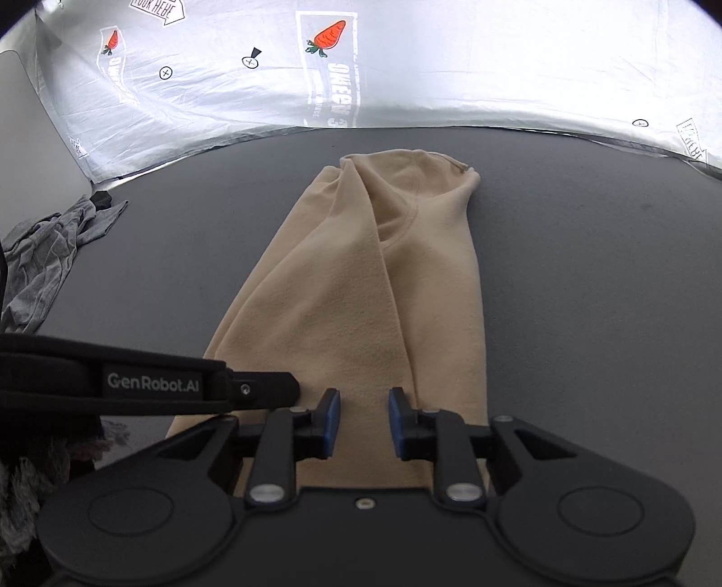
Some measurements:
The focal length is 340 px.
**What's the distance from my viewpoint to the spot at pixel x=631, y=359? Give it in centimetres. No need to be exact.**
17 centimetres

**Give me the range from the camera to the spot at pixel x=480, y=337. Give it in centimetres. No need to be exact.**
16 centimetres

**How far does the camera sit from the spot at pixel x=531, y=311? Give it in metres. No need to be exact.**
0.21 metres

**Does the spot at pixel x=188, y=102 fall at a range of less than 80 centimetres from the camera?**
Yes

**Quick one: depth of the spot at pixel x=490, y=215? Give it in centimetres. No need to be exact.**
28 centimetres

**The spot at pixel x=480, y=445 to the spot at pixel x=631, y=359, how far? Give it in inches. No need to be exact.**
6 inches

